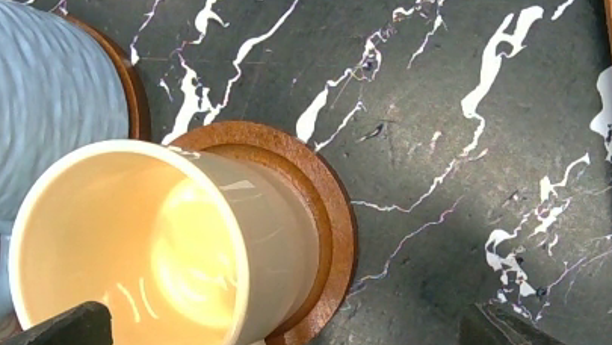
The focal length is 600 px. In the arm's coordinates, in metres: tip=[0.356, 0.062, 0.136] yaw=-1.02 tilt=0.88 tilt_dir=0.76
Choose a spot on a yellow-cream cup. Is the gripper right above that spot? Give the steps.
Yellow-cream cup: pixel (156, 271)
Going straight down, the gripper lands at: (356, 276)
Gap right in the image ≈ -0.066 m
Gap up in the image ≈ 0.004 m
Image right, in the arm's axes = (cos(yaw), sin(yaw)) = (cos(-1.02), sin(-1.02)) = (0.523, -0.852)
Image up, in the arm's axes = (-sin(yaw), cos(yaw)) = (0.852, 0.523)
Move = gap right × image right + gap up × image up = -0.066 × (0.523, -0.852) + 0.004 × (0.852, 0.523) = (-0.031, 0.058) m
Goal = tip + move = (0.356, 0.062) + (-0.031, 0.058) = (0.325, 0.120) m
Distance to move = √((-0.031)² + 0.058²) = 0.066 m
Lined up (within 0.02 m)? 0.066 ≥ 0.02, so no
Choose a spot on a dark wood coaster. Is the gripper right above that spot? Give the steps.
Dark wood coaster: pixel (322, 233)
Going straight down, the gripper lands at: (356, 276)
Gap right in the image ≈ -0.013 m
Gap up in the image ≈ 0.019 m
Image right, in the arm's axes = (cos(yaw), sin(yaw)) = (cos(-1.02), sin(-1.02)) = (0.523, -0.852)
Image up, in the arm's axes = (-sin(yaw), cos(yaw)) = (0.852, 0.523)
Move = gap right × image right + gap up × image up = -0.013 × (0.523, -0.852) + 0.019 × (0.852, 0.523) = (0.009, 0.021) m
Goal = tip + move = (0.356, 0.062) + (0.009, 0.021) = (0.365, 0.083) m
Distance to move = √(0.009² + 0.021²) = 0.023 m
Lined up (within 0.02 m)? 0.023 ≥ 0.02, so no
